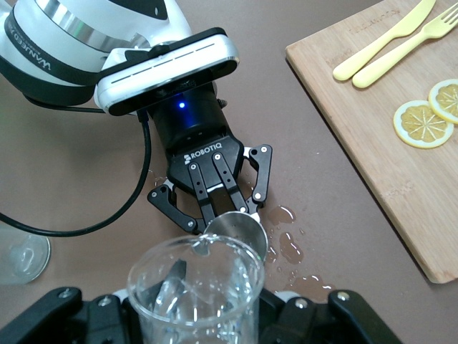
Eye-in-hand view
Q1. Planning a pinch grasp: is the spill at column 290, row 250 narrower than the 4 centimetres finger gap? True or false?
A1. True

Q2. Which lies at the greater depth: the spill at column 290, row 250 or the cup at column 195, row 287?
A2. Of the spill at column 290, row 250 and the cup at column 195, row 287, the more distant from the viewpoint is the spill.

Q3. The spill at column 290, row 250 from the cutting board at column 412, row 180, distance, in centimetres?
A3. The straight-line distance between the spill at column 290, row 250 and the cutting board at column 412, row 180 is 14.8 centimetres.

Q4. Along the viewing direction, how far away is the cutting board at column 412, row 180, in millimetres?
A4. Relative to the camera, the cutting board at column 412, row 180 sits at a depth of 288 millimetres.

